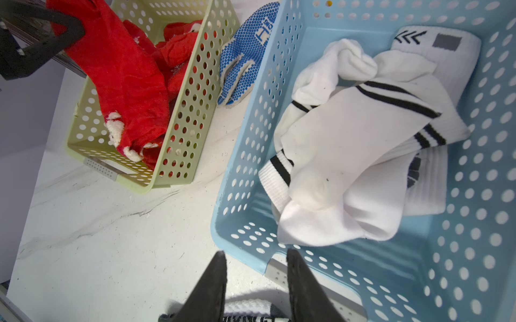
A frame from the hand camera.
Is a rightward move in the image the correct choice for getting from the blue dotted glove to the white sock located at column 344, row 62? yes
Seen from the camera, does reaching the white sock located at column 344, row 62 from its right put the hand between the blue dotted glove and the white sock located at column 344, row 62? no
